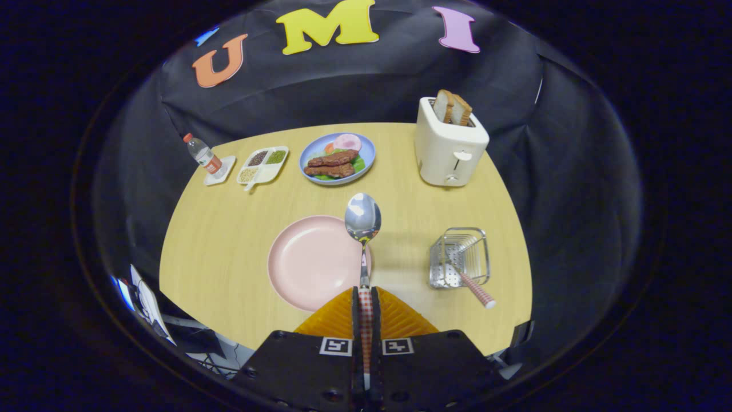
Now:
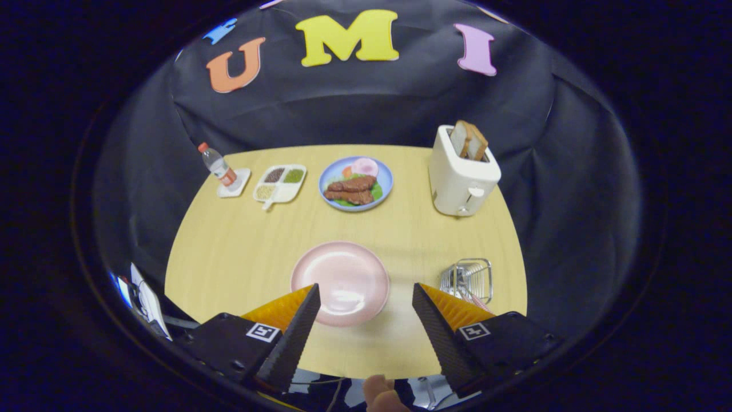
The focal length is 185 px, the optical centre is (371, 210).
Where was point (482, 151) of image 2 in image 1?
[466, 117]
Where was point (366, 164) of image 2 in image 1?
[348, 139]
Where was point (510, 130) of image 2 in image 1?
[501, 106]
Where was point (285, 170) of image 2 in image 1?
[268, 153]
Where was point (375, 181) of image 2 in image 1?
[357, 155]
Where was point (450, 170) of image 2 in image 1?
[433, 135]
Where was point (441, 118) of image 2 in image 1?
[426, 94]
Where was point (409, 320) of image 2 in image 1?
hidden
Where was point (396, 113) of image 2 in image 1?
[379, 91]
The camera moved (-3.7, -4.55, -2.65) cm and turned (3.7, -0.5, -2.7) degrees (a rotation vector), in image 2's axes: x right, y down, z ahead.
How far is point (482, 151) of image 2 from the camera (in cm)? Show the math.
Same point in image 1: (466, 117)
Lens distortion: too large to triangulate
Estimated depth ≈ 35.4 cm
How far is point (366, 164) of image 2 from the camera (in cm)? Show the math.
Same point in image 1: (348, 139)
Lens distortion: too large to triangulate
Estimated depth ≈ 53.9 cm
